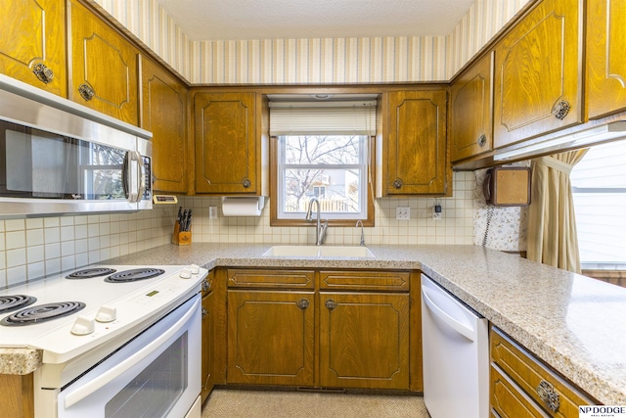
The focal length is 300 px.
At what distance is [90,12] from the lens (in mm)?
1302

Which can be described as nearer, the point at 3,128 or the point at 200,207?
the point at 3,128

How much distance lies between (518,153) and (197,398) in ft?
6.74

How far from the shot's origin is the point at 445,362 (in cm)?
138

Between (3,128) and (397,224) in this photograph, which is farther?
(397,224)

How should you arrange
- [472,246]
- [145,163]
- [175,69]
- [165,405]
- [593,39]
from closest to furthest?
[593,39] → [165,405] → [145,163] → [175,69] → [472,246]

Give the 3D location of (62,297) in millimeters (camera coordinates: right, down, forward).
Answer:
(-917, 322, 1092)

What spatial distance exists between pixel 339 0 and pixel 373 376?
229 centimetres

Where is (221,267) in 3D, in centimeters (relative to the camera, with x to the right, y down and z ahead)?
(-57, 36, 185)

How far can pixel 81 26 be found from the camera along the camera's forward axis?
125 cm

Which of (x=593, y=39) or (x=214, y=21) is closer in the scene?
(x=593, y=39)

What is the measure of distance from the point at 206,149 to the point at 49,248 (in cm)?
108

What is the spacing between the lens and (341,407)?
1.78m

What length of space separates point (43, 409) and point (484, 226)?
8.37 ft

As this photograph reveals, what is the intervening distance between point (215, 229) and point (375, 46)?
6.12ft

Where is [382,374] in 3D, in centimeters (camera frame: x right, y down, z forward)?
(43, 102, 184)

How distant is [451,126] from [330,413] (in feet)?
6.51

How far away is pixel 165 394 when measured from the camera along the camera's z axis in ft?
3.93

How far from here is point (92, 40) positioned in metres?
1.31

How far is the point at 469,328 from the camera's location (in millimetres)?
1115

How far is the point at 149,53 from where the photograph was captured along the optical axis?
5.57 feet

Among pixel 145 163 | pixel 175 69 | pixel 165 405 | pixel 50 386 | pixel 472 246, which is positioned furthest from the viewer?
pixel 472 246

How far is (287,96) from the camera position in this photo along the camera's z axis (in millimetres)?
2295
